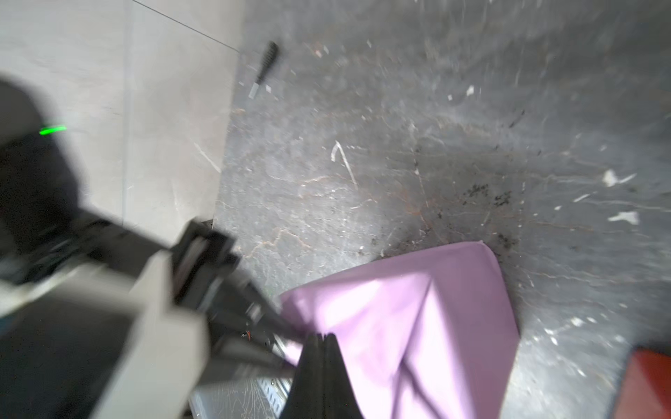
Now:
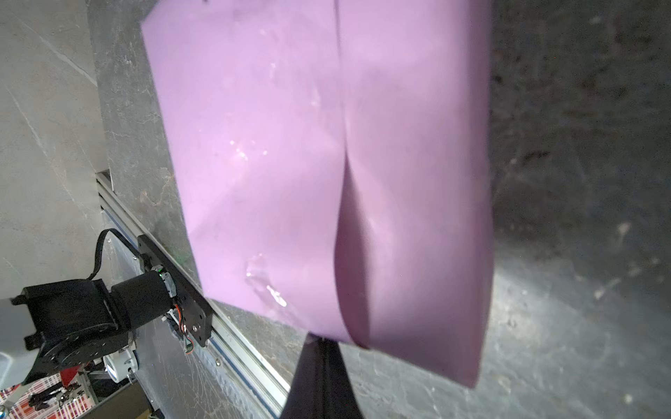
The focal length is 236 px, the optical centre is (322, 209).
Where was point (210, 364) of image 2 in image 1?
[265, 385]
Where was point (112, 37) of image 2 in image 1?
[241, 153]
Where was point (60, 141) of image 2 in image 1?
[186, 202]
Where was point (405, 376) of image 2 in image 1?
hidden
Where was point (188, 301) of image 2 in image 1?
[258, 330]
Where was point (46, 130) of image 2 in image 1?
[181, 195]
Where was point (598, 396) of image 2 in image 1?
out of view
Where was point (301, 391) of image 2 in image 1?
on the gripper
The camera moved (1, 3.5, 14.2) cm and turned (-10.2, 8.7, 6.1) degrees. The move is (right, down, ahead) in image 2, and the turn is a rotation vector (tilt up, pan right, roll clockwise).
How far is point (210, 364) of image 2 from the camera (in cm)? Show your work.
Same point in image 1: (265, 385)
Lens distortion: small, but non-square pixels can throw off triangulation
Depth by eye ≈ 34.4 cm
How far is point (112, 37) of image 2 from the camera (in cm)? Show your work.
Same point in image 1: (241, 153)
Lens distortion: small, but non-square pixels can throw off triangulation
Depth by eye ≈ 30.4 cm
